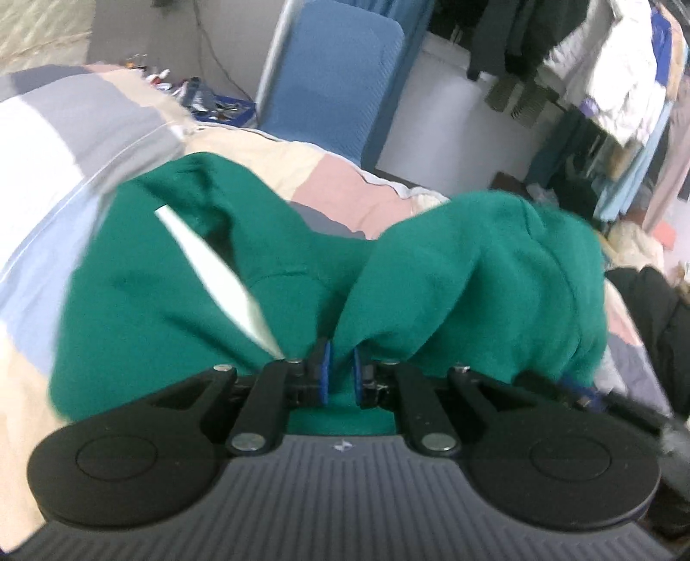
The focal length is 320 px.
Please report the distance between the lens and the surface at 371,286.
a. 0.153 metres b. 0.076 metres c. 0.019 metres d. 0.038 metres
-> a
Does the surface at 348,191 sit beyond the 0.3 metres mark from the camera?
a. No b. Yes
-> b
How much deeper does the surface at 419,76 sit in the image than the surface at 274,493?
a. 1.736 metres b. 0.822 metres
-> a
which is nearer, the surface at 425,77 or the surface at 234,351
a. the surface at 234,351 b. the surface at 425,77
-> a
how far between the surface at 425,77 and the surface at 274,493
a. 0.558 metres b. 4.493 metres c. 1.119 metres d. 2.242 metres
-> d
